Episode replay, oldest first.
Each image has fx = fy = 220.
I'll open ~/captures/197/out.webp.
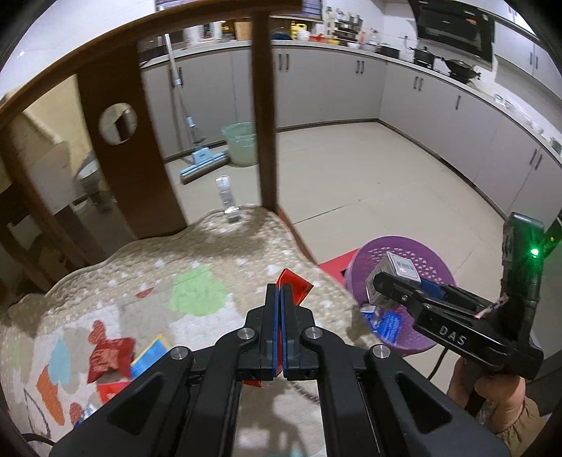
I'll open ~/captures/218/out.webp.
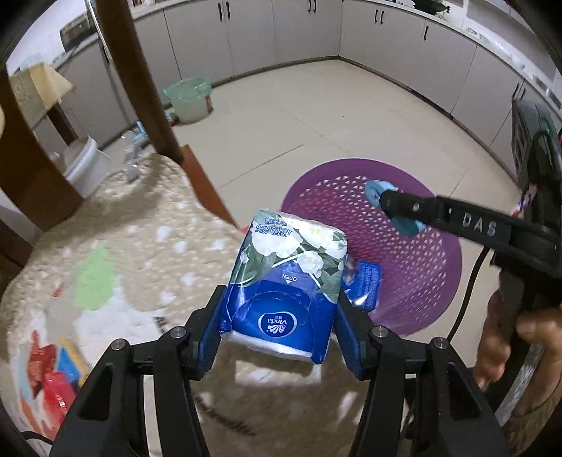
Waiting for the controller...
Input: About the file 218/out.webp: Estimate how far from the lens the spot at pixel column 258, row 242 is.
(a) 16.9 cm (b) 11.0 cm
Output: b
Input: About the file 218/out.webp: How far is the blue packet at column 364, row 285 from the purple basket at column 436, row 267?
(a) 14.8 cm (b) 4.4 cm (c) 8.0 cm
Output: a
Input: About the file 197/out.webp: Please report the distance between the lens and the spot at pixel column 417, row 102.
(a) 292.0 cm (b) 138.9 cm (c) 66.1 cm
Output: b
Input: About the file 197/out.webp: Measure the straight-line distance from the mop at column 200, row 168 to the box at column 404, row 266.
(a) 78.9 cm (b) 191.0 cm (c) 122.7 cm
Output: c
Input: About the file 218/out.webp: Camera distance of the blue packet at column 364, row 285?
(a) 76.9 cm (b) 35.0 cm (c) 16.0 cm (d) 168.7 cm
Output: b
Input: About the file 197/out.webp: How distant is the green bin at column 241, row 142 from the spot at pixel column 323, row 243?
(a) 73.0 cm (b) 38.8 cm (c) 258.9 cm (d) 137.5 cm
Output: a
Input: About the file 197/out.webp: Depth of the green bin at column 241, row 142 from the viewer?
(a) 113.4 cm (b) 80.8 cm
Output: a
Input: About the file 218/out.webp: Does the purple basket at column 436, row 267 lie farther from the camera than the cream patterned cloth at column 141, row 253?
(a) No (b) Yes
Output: b
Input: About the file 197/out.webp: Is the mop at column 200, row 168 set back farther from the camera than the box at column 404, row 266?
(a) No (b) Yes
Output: b
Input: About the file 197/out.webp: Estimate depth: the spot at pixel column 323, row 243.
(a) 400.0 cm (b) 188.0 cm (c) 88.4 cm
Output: c
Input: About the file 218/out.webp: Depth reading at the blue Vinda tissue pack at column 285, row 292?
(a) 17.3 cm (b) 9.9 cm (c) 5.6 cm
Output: b
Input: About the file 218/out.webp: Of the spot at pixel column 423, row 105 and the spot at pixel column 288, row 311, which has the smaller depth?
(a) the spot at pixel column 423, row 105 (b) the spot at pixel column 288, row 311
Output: b
